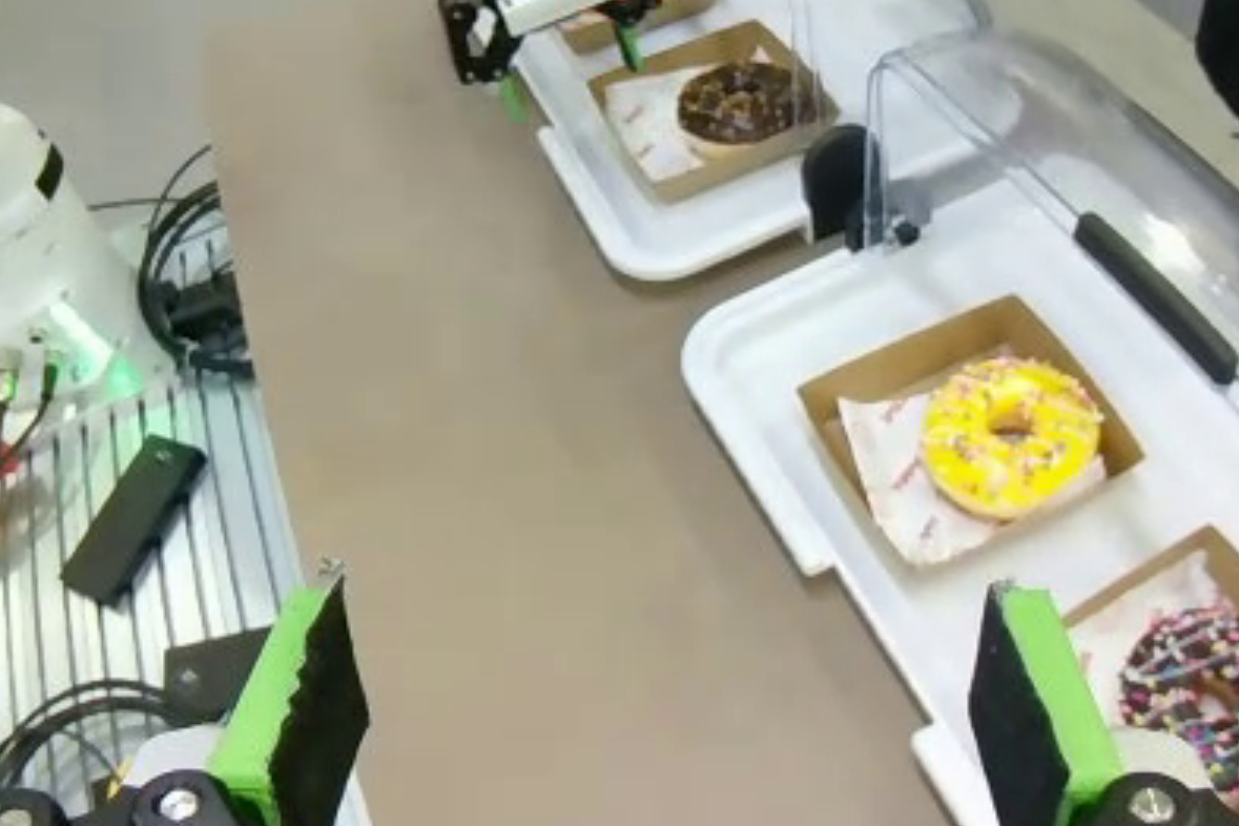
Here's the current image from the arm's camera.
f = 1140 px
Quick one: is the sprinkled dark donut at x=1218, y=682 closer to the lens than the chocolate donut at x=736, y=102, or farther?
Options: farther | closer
closer
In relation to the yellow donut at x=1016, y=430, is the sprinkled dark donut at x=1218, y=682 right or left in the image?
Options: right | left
right
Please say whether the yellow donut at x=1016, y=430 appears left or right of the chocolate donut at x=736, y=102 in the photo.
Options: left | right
right
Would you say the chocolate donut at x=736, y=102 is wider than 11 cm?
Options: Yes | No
No
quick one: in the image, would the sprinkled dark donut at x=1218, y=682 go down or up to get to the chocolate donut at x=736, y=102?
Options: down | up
up
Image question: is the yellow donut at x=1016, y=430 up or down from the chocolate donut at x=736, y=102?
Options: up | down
down
